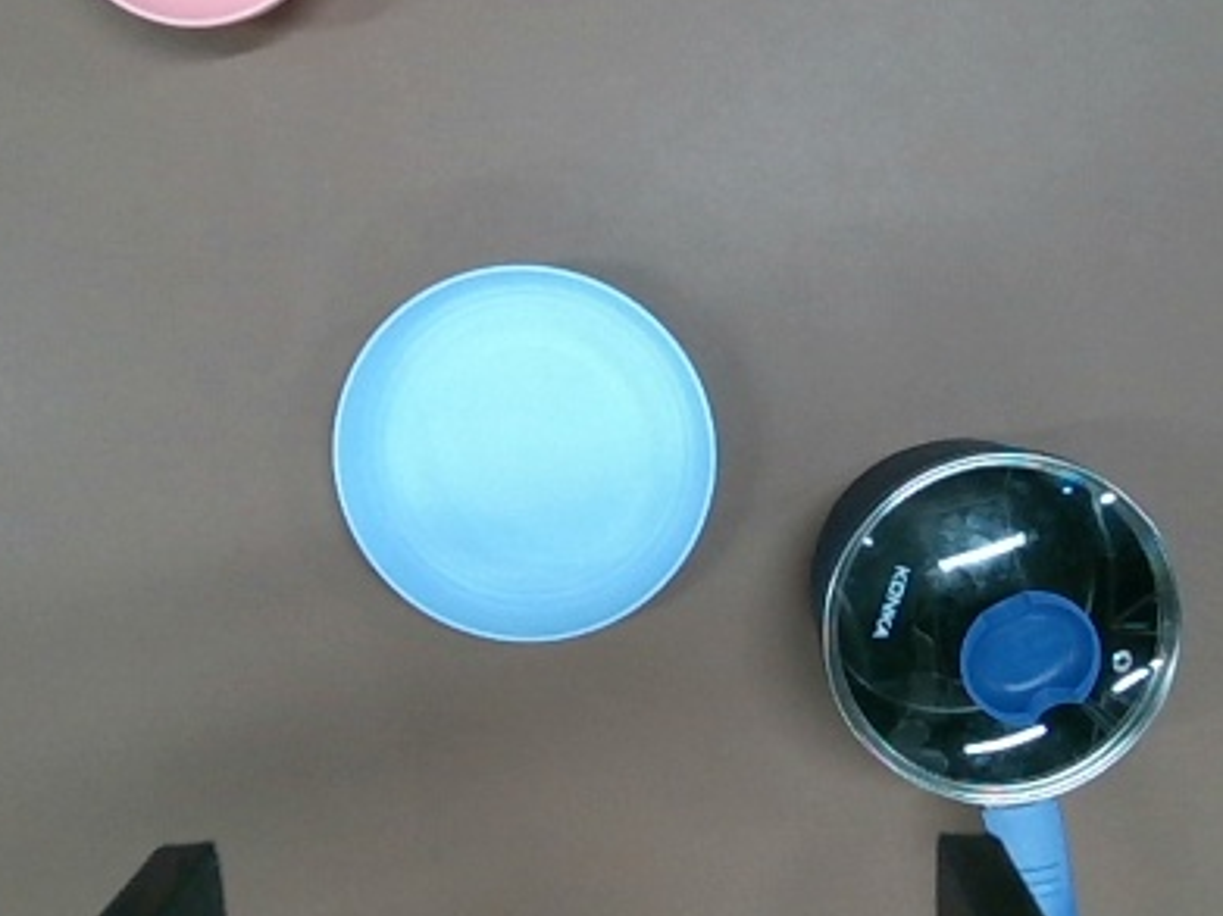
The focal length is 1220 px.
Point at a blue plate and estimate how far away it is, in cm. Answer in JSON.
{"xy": [523, 432], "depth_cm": 64.6}
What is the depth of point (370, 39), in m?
0.630
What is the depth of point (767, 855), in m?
0.675
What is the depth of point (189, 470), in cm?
65.5
